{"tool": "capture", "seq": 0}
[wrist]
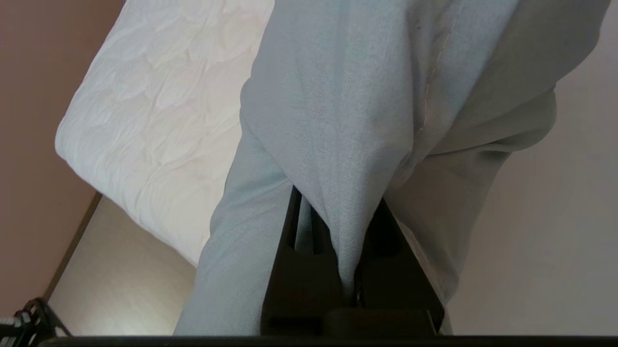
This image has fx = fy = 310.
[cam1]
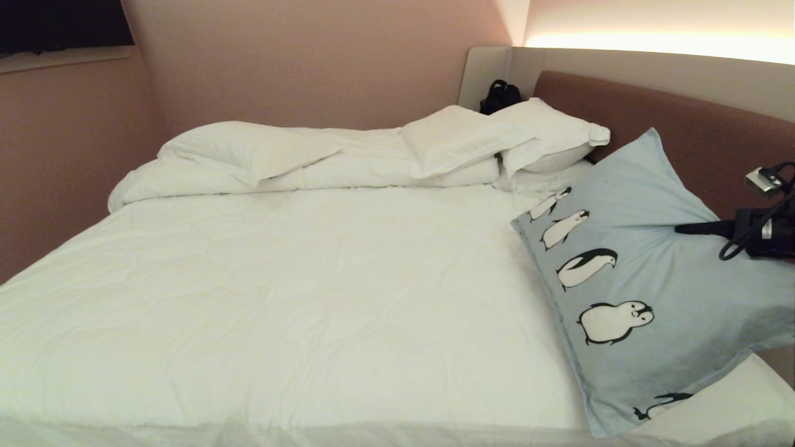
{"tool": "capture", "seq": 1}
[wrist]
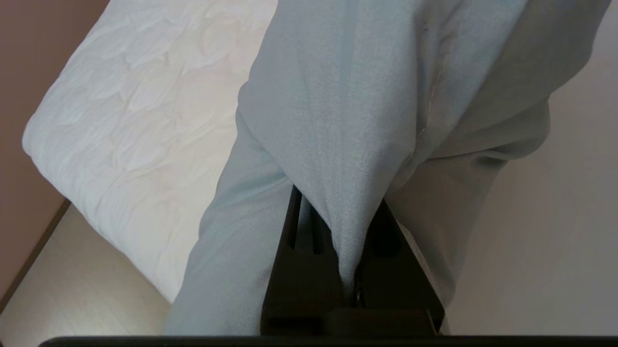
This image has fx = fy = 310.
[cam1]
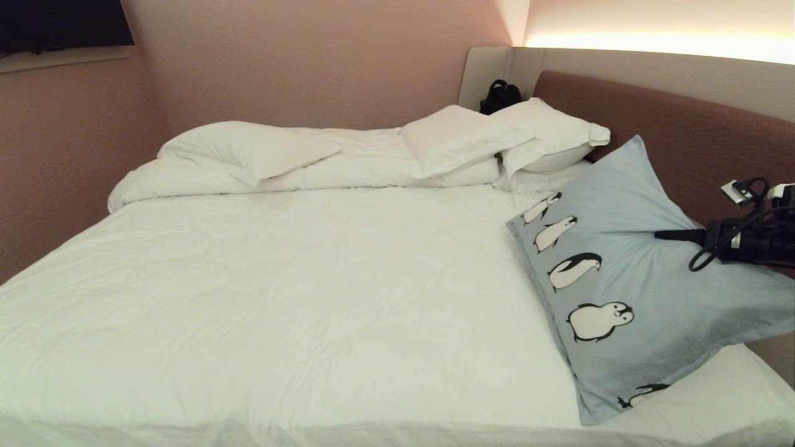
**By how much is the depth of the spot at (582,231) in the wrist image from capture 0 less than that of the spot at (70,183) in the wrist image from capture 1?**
0.57 metres

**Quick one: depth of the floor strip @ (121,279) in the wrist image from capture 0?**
1.65 metres

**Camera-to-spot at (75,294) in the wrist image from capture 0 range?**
1.85 metres

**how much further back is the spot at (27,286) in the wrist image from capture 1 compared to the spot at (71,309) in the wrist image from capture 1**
0.30 metres

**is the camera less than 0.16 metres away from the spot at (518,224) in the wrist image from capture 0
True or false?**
false

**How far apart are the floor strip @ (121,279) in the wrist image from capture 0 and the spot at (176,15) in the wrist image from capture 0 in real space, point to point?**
1.37 metres

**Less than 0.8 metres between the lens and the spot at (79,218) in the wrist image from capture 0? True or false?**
false

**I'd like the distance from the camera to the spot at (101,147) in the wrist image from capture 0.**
1.03 metres

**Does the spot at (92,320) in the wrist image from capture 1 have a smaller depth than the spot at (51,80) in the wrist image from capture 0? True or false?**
true

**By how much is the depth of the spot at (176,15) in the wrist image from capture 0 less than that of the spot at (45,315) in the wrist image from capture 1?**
0.54 metres

